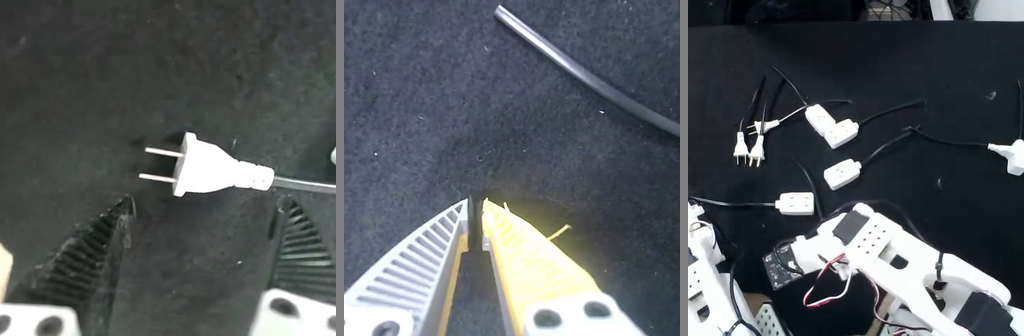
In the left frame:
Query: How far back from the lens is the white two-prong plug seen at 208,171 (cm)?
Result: about 12 cm
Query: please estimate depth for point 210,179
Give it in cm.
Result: about 13 cm
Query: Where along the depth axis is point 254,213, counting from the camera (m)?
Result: about 0.15 m
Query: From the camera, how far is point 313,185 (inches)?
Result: about 6 in
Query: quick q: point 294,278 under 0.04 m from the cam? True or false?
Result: false
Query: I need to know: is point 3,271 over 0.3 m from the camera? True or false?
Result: false
